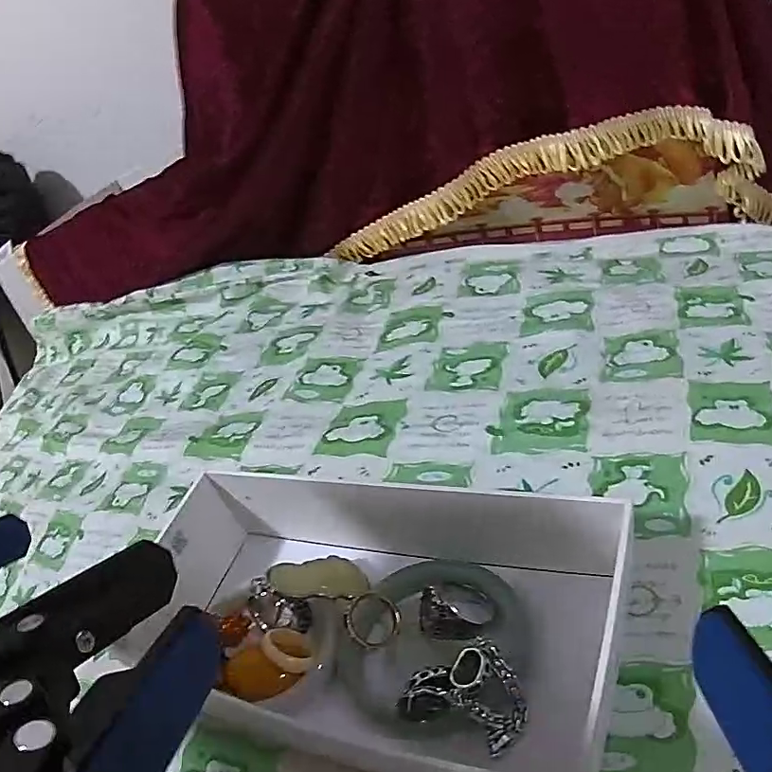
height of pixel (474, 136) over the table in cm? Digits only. 8.5
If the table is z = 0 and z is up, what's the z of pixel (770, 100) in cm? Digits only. 9.7
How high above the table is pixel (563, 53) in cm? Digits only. 13.8
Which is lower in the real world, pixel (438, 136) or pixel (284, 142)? pixel (438, 136)
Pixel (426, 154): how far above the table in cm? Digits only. 7.7
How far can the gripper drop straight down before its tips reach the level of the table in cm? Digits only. 7.4
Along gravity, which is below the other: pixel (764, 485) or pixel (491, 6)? pixel (764, 485)
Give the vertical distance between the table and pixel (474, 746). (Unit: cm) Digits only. 0.0
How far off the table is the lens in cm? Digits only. 18.8
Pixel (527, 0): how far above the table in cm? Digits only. 18.0
